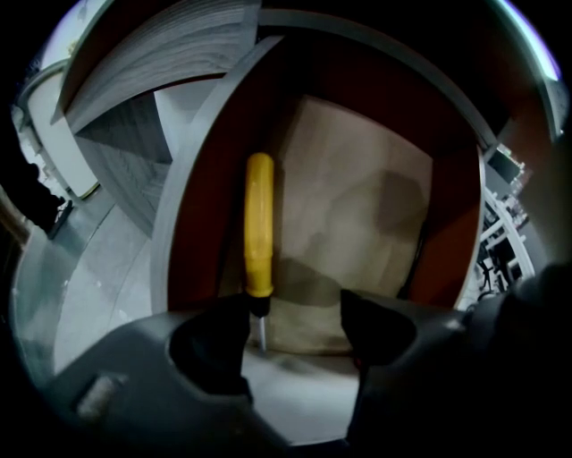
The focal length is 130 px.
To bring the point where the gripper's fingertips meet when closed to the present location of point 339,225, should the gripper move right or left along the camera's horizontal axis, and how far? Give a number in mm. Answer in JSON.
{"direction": "right", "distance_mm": 31}

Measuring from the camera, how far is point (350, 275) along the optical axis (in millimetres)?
108

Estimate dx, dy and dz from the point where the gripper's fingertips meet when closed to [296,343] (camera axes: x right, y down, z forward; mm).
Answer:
(-3, 64, 1)

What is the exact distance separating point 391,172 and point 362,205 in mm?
47

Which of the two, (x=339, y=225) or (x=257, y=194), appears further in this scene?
(x=339, y=225)

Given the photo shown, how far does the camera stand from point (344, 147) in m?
0.102

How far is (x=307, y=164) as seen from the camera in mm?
102

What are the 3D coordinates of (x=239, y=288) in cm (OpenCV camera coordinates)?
(-4.5, 5.4, 10.7)

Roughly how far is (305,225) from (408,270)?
0.119 meters

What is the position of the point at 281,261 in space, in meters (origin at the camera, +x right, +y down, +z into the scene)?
(-0.007, 0.028, 0.106)

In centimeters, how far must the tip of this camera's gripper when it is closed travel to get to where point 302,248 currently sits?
3.7

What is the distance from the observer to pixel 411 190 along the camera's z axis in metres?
0.105

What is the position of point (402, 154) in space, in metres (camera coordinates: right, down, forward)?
(0.111, -0.072, 0.102)

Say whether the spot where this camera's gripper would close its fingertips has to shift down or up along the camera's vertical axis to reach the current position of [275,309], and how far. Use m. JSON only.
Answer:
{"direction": "down", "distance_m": 0.021}

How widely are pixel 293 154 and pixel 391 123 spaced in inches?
4.15

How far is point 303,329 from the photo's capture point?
0.110 metres

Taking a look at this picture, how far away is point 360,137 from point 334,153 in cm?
3.3

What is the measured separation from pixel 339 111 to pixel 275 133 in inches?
2.55

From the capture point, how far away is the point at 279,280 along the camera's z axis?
0.107m

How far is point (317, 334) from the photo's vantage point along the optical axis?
0.362 ft

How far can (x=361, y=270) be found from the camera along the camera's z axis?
0.353ft

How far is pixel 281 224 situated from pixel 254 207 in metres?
0.032

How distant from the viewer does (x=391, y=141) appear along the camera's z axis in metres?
0.101

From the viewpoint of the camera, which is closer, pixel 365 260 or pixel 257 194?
pixel 257 194
